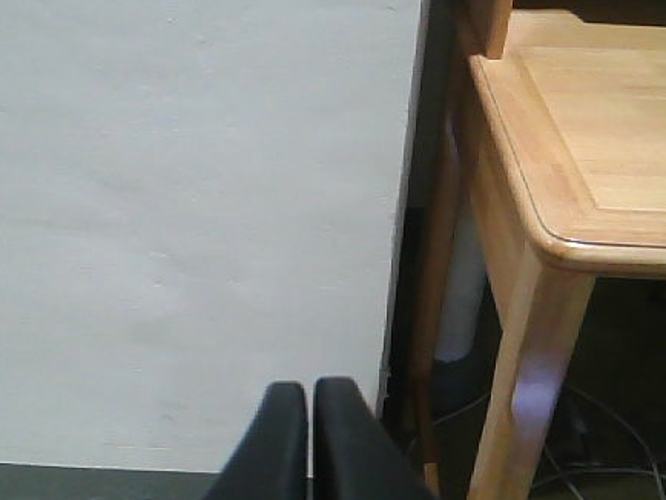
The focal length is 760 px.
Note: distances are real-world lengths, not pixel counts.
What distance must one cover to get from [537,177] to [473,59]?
231mm

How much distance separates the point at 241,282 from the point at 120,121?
0.766ft

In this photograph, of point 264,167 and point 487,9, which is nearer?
point 487,9

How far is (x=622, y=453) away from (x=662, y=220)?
926 millimetres

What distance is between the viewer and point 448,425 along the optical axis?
1325 mm

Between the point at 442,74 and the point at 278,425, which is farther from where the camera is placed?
the point at 442,74

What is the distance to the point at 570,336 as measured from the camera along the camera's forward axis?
0.548m

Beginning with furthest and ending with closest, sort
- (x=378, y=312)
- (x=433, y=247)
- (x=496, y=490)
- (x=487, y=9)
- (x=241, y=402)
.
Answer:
(x=433, y=247)
(x=241, y=402)
(x=378, y=312)
(x=487, y=9)
(x=496, y=490)

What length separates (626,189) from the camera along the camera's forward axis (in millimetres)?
534

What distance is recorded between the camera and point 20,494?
110.6 centimetres

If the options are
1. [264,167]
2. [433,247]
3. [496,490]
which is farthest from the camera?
[433,247]

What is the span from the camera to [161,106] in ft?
2.459

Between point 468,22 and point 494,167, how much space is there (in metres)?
0.235

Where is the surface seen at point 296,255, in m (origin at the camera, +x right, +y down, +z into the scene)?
(-0.041, 0.006, 0.856)

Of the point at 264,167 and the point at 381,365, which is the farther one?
the point at 381,365

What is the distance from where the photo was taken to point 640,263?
0.480 m

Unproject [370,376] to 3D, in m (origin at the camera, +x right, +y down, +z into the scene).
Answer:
(0.048, 0.161, 0.969)

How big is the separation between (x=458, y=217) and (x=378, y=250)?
25.7cm

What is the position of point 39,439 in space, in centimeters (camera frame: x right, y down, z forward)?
(-40.9, 26.4, 105.2)

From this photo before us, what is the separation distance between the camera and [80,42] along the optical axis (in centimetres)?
71.2

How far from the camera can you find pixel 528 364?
0.569m

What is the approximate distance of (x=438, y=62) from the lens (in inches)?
36.93

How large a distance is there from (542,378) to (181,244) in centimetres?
43.9
